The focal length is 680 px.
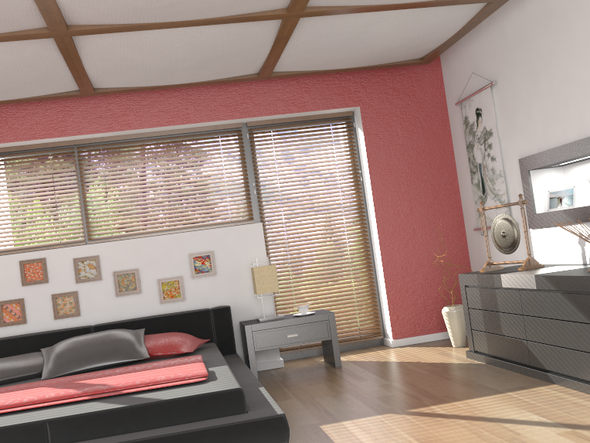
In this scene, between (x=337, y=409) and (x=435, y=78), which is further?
(x=435, y=78)

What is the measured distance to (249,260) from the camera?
5630 millimetres

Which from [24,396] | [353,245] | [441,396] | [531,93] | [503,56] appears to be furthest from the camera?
[353,245]

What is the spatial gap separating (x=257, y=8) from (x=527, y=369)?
268 cm

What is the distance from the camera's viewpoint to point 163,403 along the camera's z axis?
321 centimetres

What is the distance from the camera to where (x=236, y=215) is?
19.4 ft

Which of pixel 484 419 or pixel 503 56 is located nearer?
pixel 484 419

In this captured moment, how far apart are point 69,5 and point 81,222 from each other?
8.11ft

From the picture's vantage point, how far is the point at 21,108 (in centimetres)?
548

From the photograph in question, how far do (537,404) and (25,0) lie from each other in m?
3.29

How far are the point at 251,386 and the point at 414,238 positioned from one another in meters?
2.56

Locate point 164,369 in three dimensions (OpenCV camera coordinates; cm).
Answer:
(-73, 84, 383)

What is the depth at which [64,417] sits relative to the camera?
3128 mm

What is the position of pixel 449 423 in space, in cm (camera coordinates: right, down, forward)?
(74, 98, 333)

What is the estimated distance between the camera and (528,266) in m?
4.49

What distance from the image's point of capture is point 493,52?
5222 mm

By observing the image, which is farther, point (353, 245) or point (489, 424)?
point (353, 245)

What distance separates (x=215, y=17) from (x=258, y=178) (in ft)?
6.93

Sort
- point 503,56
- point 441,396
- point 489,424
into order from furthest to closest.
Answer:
point 503,56 > point 441,396 > point 489,424

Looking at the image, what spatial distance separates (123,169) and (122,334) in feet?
5.44

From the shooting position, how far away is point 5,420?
3.23 m

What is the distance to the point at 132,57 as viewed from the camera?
14.8ft

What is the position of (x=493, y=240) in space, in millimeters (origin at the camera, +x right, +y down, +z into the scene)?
(1379, 134, 4800)
